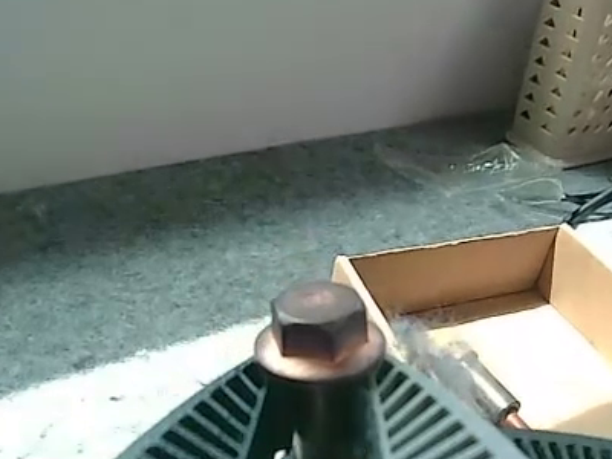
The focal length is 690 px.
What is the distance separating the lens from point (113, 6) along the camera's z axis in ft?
1.459

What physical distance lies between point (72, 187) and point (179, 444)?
413mm

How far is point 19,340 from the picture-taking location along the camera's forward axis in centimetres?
36.1

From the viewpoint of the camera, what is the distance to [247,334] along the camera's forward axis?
37.9cm

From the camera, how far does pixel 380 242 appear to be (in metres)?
0.467

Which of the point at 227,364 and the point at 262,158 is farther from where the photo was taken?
the point at 262,158

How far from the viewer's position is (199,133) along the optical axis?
0.526 metres

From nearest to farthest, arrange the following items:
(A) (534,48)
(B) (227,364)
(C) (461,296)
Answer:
(B) (227,364) < (C) (461,296) < (A) (534,48)

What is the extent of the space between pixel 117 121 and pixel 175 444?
41.5 cm

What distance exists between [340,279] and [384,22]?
0.278 m

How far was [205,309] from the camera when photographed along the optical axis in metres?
0.393

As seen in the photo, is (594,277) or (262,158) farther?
(262,158)

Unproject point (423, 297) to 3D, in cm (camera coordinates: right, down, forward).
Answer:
(6.9, 4.0, 40.0)

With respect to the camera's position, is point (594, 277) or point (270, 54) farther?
point (270, 54)

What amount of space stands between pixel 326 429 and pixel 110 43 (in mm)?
400

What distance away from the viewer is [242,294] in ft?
1.336

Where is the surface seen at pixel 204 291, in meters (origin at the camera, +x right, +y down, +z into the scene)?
(-0.060, 0.036, 0.407)

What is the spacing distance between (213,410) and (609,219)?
18.94 inches

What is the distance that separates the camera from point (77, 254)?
425mm

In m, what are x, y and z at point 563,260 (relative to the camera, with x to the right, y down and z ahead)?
(0.155, 0.019, 0.408)

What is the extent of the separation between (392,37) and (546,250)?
0.238 m

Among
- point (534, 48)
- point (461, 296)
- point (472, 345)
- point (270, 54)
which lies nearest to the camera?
point (472, 345)

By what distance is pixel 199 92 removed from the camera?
0.506m
